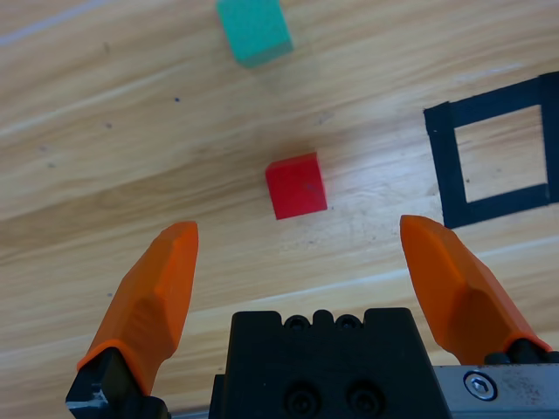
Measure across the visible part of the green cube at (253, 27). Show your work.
Physical span: about 4.1 cm
Endpoints: (226, 36), (284, 17)
Span in the image = sqrt((284 - 226)^2 + (36 - 17)^2) = 61 px
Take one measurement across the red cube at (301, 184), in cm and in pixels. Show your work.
Physical span: about 4.0 cm
Endpoints: (269, 192), (322, 180)
Span in the image = sqrt((322 - 269)^2 + (192 - 180)^2) = 54 px
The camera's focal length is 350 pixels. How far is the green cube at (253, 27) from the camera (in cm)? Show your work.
Depth = focal length * physical span / span in the image = 350 * 4.1 / 61 = 23.5 cm
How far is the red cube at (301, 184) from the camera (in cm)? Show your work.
Depth = focal length * physical span / span in the image = 350 * 4.0 / 54 = 25.9 cm
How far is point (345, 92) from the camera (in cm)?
27.0
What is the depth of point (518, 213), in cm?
28.1
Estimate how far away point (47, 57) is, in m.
0.288
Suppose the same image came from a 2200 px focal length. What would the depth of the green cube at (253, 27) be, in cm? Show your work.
Depth = focal length * physical span / span in the image = 2200 * 4.1 / 61 = 147.9 cm
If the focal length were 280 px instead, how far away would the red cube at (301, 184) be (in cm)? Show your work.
Depth = focal length * physical span / span in the image = 280 * 4.0 / 54 = 20.7 cm
